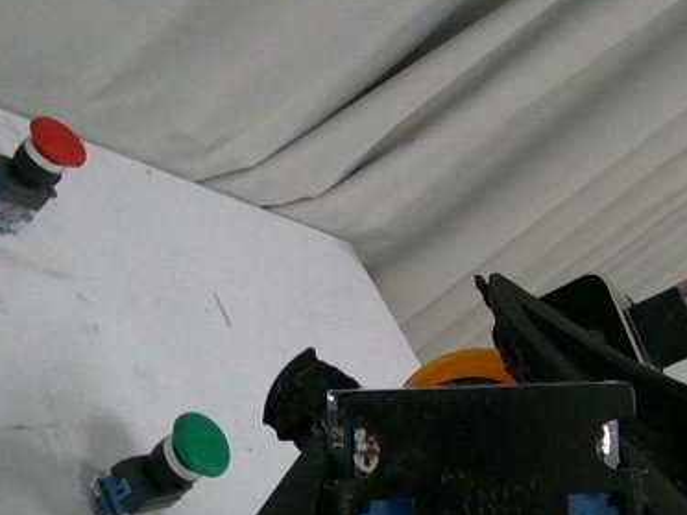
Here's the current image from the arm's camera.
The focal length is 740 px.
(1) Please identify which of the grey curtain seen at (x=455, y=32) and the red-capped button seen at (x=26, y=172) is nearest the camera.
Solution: red-capped button
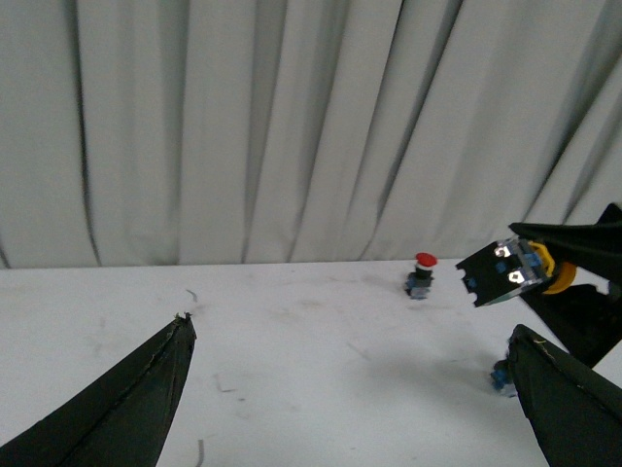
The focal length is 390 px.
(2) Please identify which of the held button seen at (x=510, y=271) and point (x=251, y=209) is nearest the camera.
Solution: held button seen at (x=510, y=271)
